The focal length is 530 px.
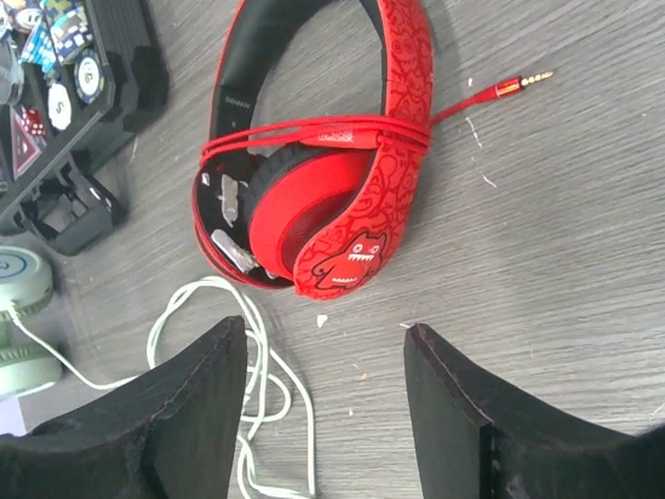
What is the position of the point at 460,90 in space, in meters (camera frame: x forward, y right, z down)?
(0.270, 0.066, -0.081)

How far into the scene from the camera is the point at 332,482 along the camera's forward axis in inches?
14.00

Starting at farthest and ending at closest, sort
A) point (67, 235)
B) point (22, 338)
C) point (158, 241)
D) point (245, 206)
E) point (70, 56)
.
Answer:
1. point (22, 338)
2. point (67, 235)
3. point (158, 241)
4. point (70, 56)
5. point (245, 206)

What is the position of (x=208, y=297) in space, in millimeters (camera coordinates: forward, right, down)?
(417, -99, 38)

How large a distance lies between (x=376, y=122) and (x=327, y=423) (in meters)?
0.21

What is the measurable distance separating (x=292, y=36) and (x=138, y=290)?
0.28 metres

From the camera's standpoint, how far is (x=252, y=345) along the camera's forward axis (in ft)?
1.28

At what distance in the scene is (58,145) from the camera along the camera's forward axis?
436 mm

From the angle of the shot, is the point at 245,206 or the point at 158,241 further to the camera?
the point at 158,241

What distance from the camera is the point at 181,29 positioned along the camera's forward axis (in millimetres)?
403

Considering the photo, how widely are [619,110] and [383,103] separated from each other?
102 mm

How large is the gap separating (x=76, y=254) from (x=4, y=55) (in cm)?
19.0

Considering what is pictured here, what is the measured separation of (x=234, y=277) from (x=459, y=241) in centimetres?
12.6

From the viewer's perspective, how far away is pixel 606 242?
0.23 metres

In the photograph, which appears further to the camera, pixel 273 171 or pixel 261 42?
pixel 261 42

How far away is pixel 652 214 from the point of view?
22.2cm

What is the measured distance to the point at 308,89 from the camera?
33.2 cm

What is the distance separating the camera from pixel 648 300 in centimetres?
22.6

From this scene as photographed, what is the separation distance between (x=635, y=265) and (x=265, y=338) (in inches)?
8.93

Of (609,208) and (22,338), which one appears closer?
(609,208)

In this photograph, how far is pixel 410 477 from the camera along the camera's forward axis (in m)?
0.32

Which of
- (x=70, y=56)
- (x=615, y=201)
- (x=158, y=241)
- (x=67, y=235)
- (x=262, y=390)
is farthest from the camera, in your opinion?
(x=67, y=235)

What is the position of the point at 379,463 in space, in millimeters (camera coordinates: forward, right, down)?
(328, 30, 137)
